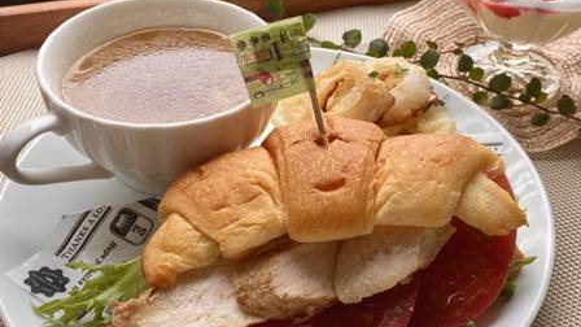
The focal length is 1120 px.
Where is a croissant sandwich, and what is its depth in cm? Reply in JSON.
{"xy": [308, 225], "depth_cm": 43.7}
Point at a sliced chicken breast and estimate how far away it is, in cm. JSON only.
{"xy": [187, 308], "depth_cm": 43.6}
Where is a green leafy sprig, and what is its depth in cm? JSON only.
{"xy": [96, 300], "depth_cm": 44.4}
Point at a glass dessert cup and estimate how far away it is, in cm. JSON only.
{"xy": [523, 9], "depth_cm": 57.4}
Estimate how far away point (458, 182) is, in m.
0.451
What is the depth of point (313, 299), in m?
0.437
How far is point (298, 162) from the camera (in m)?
0.451
